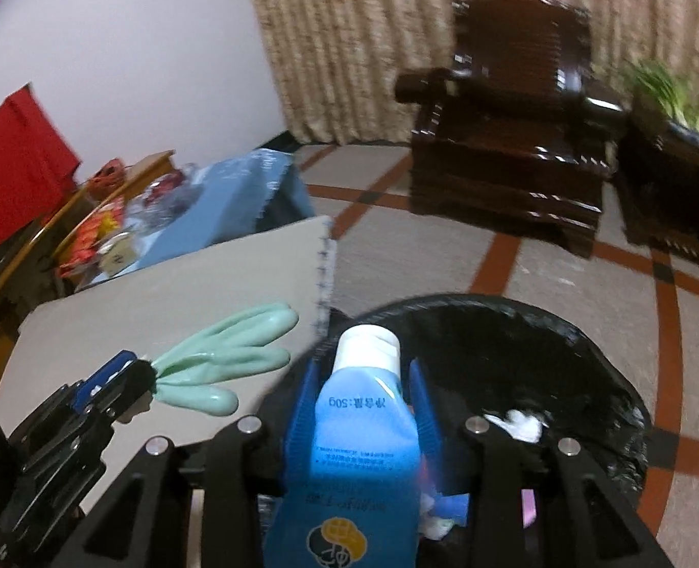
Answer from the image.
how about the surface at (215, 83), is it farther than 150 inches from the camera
No.
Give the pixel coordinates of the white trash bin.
This image doesn't seem to have a white trash bin in it.
